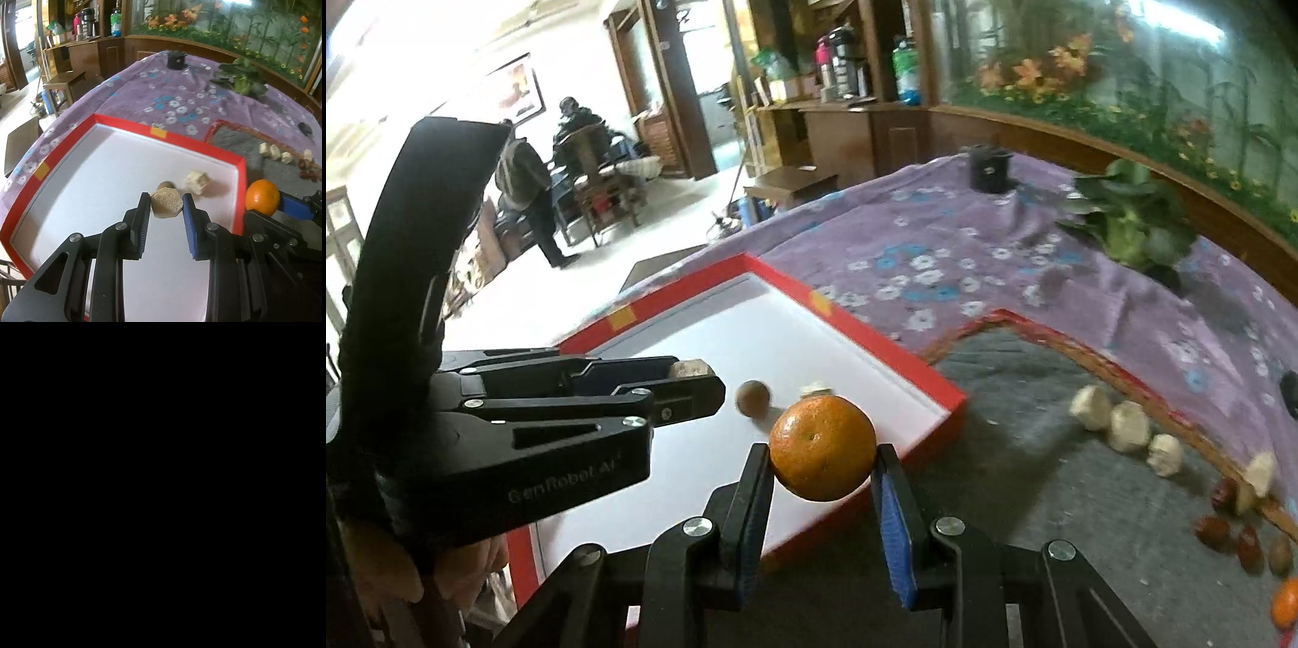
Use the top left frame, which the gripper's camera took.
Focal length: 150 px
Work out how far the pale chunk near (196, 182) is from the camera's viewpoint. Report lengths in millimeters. 171 mm
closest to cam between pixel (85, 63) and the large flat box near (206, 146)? the large flat box near (206, 146)
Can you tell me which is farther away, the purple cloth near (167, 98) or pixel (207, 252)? the purple cloth near (167, 98)
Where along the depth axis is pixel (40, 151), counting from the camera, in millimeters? 210 mm
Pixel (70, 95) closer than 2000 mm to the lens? yes
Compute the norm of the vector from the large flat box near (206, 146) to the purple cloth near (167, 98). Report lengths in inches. 7.1 in
